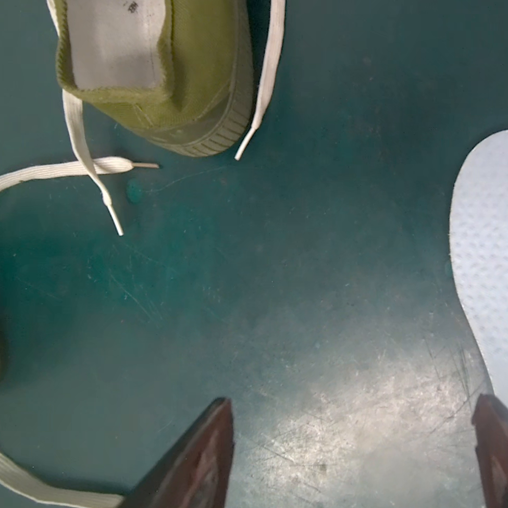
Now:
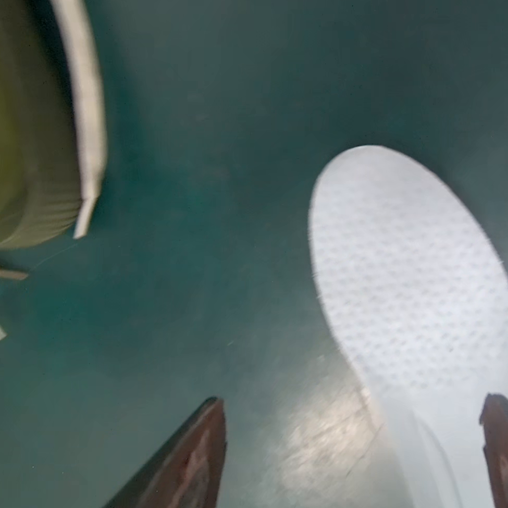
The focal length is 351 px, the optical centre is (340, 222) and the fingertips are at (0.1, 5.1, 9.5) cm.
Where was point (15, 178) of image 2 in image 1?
[222, 90]
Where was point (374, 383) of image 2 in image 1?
[487, 343]
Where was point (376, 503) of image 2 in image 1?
[452, 466]
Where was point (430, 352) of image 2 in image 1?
out of view
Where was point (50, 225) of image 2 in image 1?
[222, 141]
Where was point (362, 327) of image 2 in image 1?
[484, 290]
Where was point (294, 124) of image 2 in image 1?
[453, 100]
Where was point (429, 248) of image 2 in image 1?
out of view
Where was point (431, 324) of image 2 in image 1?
out of view
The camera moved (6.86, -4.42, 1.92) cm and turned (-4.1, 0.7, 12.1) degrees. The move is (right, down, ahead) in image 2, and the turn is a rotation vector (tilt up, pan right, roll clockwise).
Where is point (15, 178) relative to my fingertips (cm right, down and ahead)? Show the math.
Match in image 1: (222, 90)
Lens distortion: small
Without the rotation = (222, 90) rotated by (4.1, -0.7, -12.1) degrees = (185, 89)
Shift in x = 185 - 15 = 170 px
Pixels from centre = 185 - 340 = -155 px
Depth = (focal length * move right - pixels from centre * move ahead) / shift = (351 * 6.86 - (-155) * 1.92) / 170 = (2407.86 - (-297.6)) / 170 = 2705.46 / 170 = 15.9 cm
Right of the camera ~ -14.8 cm
Down from the camera ~ -1.8 cm
From the fingertips = (right, down, depth) - fingertips = (-14.8, -1.8, 15.9) - (0.1, 5.1, 9.5) = (-14.9, -6.9, 6.4) cm
Between the fingers? no
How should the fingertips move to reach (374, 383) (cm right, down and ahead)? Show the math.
Match in image 1: (487, 343)
Lens distortion: small
Without the rotation = (487, 343) rotated by (4.1, -0.7, -12.1) degrees = (498, 283)
Shift in x = 498 - 374 = 124 px
Pixels from centre = 498 - 340 = 158 px
Depth = (focal length * move right - pixels from centre * move ahead) / shift = (351 * 6.86 - 158 * 1.92) / 124 = (2407.86 - 303.36) / 124 = 2104.5 / 124 = 17.0 cm
Right of the camera ~ 1.6 cm
Down from the camera ~ 7.3 cm
From the fingertips = (right, down, depth) - fingertips = (1.6, 7.3, 17.0) - (0.1, 5.1, 9.5) = (1.5, 2.2, 7.5) cm
Between the fingers? no
